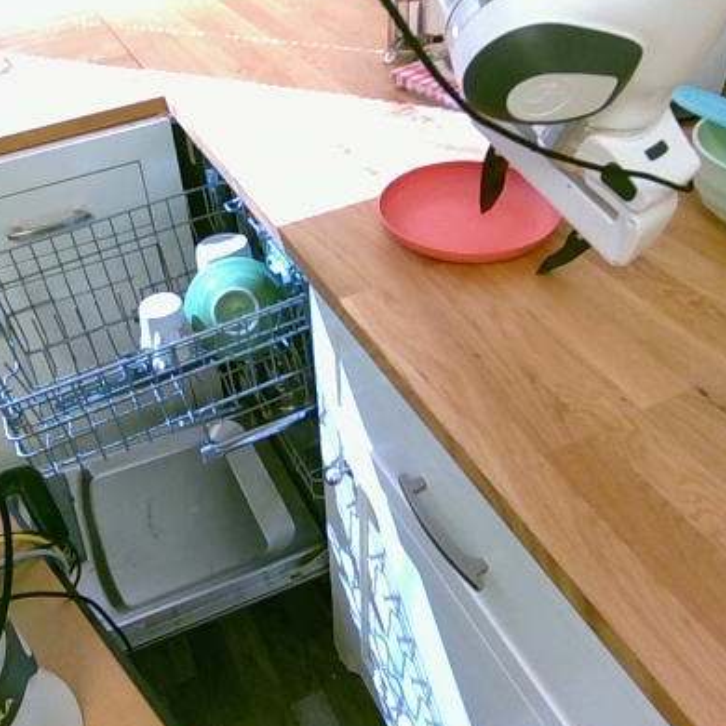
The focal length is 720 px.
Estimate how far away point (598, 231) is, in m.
0.603
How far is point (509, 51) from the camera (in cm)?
44.0
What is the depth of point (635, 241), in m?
0.568
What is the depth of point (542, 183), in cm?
63.2
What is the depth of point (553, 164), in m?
0.609
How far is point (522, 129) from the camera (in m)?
0.621
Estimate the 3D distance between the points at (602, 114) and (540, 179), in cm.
12.0
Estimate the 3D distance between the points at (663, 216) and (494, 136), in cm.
16.5
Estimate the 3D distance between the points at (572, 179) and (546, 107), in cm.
14.8
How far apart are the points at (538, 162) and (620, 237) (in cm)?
9.4
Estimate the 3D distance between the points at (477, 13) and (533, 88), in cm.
5.9
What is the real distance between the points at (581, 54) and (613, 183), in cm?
14.0
